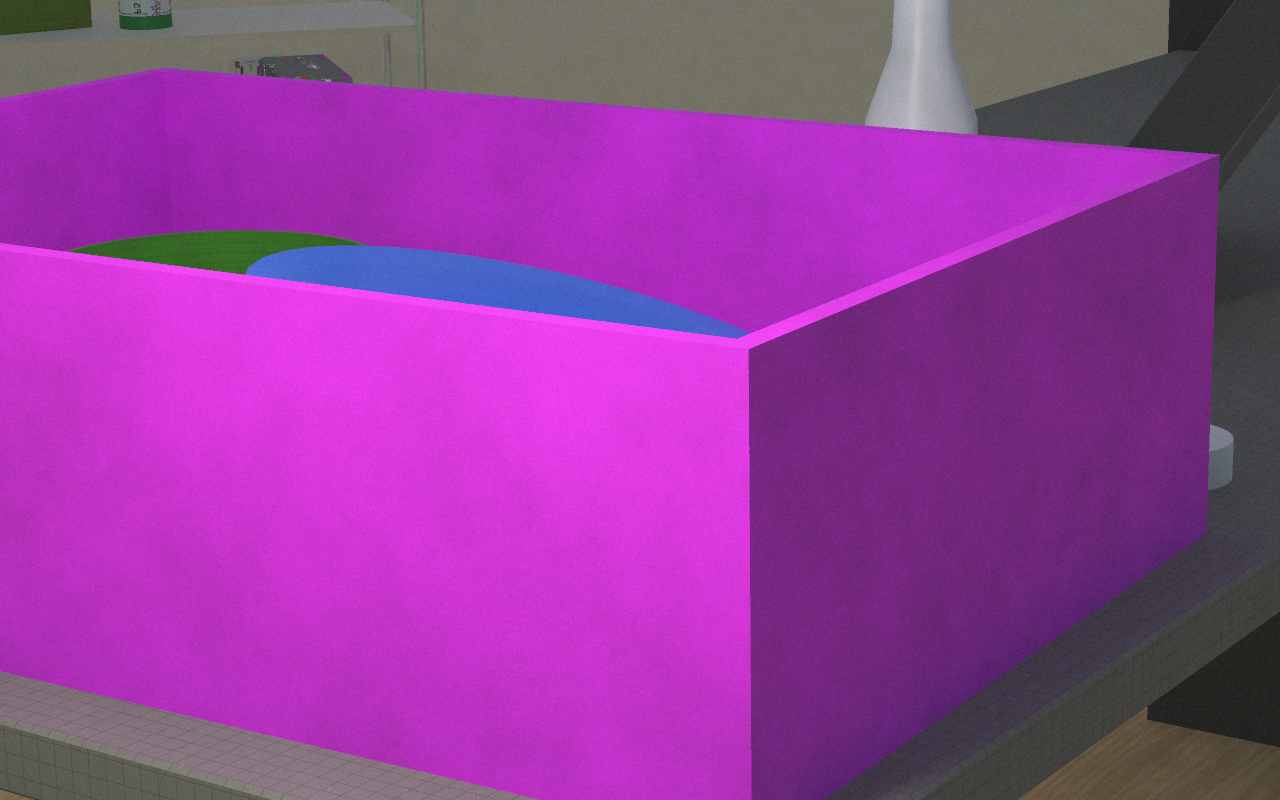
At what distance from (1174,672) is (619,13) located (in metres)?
3.06

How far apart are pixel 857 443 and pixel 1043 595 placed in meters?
0.18

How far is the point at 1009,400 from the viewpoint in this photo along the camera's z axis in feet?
3.50

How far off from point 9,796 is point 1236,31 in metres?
1.54

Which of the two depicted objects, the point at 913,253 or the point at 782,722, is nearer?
the point at 782,722

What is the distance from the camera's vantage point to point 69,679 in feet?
3.59

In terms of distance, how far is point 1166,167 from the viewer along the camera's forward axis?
3.911 ft

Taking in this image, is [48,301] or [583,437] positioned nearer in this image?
[583,437]

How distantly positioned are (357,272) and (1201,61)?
823 mm

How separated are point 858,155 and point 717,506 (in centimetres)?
42.3

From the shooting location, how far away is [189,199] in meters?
1.53

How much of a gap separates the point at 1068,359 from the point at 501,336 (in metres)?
0.27

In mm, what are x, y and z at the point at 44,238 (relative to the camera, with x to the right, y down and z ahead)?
(-306, -83, 1459)

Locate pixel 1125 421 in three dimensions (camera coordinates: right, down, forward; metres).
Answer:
(0.199, 0.009, 1.167)

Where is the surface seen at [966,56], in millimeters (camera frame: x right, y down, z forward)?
(443, -467, 3862)

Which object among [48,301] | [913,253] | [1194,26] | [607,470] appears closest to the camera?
[607,470]

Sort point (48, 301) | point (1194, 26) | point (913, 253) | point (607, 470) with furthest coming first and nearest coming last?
point (1194, 26)
point (913, 253)
point (48, 301)
point (607, 470)

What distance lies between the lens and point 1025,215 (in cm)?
126.5

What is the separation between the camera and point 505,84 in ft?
13.97

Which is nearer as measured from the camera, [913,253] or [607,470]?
[607,470]

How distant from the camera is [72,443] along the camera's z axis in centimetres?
106.6

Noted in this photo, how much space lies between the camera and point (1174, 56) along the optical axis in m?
2.72

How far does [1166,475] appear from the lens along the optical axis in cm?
121.3
